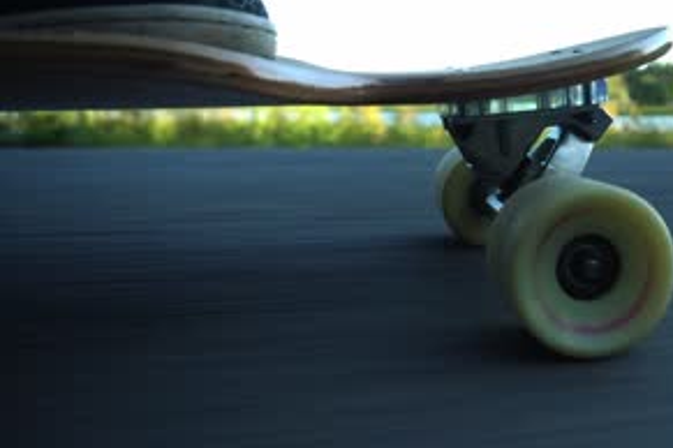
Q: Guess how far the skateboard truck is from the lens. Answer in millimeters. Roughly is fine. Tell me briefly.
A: I'd say 729 millimeters.
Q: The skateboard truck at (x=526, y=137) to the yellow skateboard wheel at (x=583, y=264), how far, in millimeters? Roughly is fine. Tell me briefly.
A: They're about 127 millimeters apart.
